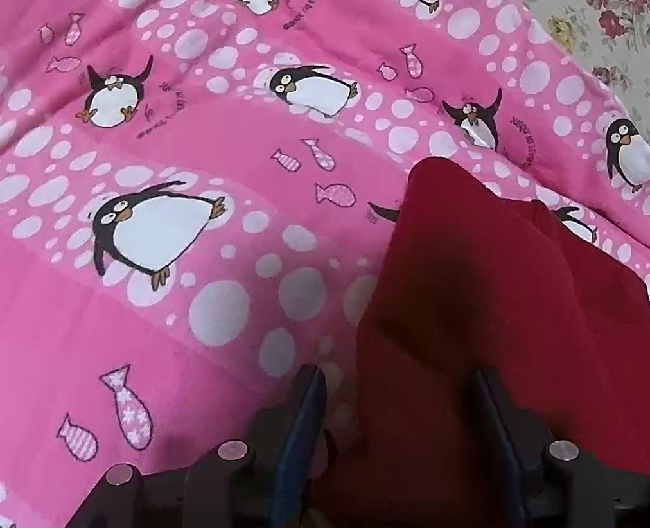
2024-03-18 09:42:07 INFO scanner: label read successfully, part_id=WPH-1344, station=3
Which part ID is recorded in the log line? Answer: WPH-1344
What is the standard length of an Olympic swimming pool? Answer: An Olympic swimming pool is 50 metres long.
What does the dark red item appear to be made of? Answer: Fabric
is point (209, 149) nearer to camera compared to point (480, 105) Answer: yes
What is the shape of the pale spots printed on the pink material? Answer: The pale spots are round to oval in shape.
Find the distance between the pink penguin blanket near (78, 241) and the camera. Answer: 13 cm
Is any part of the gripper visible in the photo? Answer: Yes, it is.
